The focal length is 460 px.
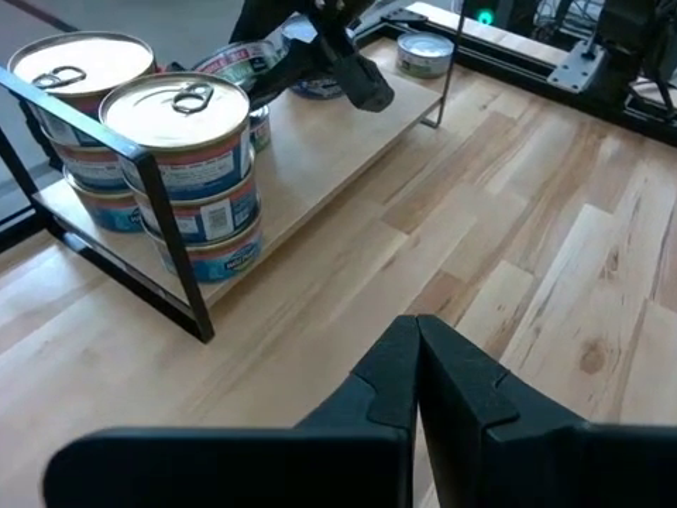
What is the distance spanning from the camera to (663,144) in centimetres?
58.5

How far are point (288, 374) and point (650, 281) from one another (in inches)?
14.09

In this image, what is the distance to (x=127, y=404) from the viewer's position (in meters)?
0.338

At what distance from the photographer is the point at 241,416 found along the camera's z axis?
333mm

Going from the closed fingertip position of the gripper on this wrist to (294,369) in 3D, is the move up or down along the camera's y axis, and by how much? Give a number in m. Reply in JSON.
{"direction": "down", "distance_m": 0.069}

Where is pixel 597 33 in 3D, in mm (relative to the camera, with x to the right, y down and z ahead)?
(343, -293, 577)

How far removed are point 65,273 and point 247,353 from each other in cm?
18.3

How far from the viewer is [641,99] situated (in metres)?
0.597

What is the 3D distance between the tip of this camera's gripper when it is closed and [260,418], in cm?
25.6

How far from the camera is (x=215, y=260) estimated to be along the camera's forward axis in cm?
33.4

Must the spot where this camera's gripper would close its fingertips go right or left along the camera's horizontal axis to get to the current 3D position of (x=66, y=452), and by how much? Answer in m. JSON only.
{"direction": "left", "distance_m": 0.041}

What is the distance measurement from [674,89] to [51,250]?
34.02 inches

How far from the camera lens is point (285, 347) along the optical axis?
370 millimetres

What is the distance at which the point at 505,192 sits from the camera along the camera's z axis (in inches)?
20.01

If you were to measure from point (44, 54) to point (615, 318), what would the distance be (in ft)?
1.638

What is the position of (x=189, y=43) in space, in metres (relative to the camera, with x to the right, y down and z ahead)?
(-0.816, -1.166, 2.606)

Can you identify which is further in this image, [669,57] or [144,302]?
[669,57]

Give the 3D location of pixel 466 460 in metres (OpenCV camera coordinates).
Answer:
(0.019, 0.031, 0.066)

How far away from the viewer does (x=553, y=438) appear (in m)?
0.040

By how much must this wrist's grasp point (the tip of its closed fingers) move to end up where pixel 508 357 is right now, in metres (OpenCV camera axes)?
(0.121, 0.066, 0.258)

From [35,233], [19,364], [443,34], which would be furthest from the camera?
[443,34]

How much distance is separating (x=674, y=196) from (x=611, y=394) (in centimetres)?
30.8

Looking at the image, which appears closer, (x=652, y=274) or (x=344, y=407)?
(x=344, y=407)

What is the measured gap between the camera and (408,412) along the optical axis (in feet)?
0.201

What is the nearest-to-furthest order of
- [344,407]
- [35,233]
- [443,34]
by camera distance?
[344,407]
[35,233]
[443,34]

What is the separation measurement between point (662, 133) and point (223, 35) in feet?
8.416

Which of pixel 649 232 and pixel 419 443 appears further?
pixel 649 232
